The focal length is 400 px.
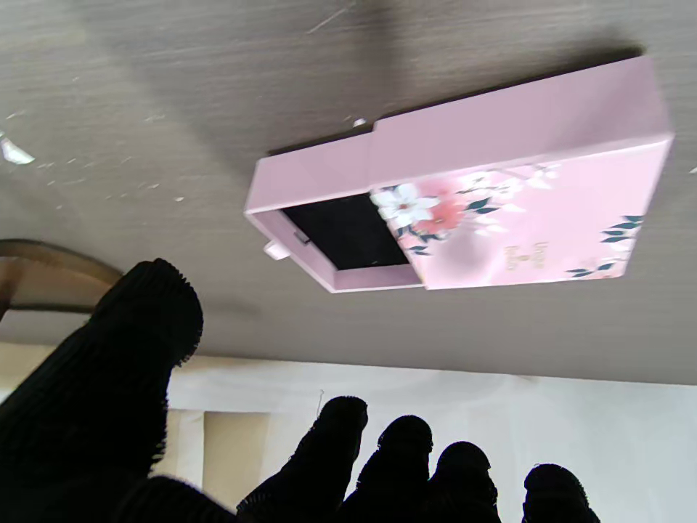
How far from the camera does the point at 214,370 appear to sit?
1.826 ft

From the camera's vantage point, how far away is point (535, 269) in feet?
0.58

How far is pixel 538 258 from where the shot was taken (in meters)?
0.17

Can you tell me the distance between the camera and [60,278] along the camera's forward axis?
323 mm

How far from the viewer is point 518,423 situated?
1.490 feet

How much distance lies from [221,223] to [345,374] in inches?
13.10

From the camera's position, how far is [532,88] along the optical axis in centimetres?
13.3

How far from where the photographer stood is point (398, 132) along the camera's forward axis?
15.1cm

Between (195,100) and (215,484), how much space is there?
0.46 m

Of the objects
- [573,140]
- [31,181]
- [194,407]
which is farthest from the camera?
[194,407]

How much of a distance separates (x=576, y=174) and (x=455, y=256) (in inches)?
2.46

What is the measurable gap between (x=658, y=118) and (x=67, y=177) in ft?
0.89

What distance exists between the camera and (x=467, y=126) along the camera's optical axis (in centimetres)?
13.7

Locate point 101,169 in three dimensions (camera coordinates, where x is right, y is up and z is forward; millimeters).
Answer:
(-131, 49, 217)

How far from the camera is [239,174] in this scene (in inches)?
8.12

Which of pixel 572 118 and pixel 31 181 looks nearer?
pixel 572 118

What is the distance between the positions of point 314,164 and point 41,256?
0.818 ft

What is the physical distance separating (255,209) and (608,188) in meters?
0.13

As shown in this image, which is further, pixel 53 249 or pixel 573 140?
pixel 53 249

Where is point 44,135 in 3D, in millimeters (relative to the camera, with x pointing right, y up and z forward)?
(-147, 61, 198)

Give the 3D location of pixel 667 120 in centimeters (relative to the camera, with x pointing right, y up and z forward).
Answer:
(8.9, 3.9, 10.8)

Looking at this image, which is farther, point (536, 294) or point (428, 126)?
point (536, 294)

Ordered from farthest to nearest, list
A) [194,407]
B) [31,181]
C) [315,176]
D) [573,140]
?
[194,407] > [31,181] > [315,176] > [573,140]
